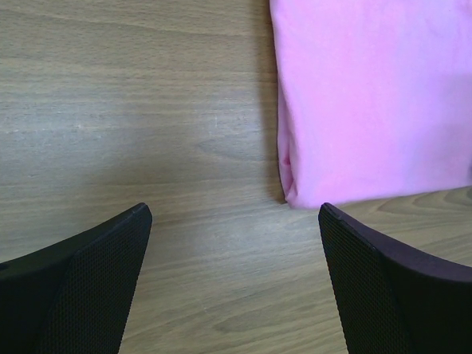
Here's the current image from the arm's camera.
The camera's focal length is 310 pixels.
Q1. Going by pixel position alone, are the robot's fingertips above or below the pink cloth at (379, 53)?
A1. below

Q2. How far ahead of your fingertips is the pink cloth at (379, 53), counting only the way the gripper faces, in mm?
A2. 163 mm

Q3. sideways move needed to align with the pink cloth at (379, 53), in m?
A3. 0.120 m right

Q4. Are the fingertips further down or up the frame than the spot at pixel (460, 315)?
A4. up

